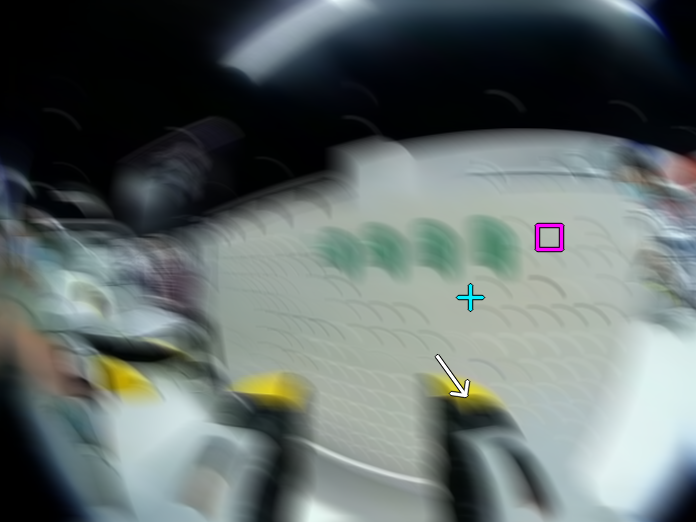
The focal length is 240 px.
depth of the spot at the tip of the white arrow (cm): 7.6
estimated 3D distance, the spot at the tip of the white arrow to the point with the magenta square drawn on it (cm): 16.2
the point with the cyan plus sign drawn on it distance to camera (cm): 18.9
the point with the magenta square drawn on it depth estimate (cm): 14.9
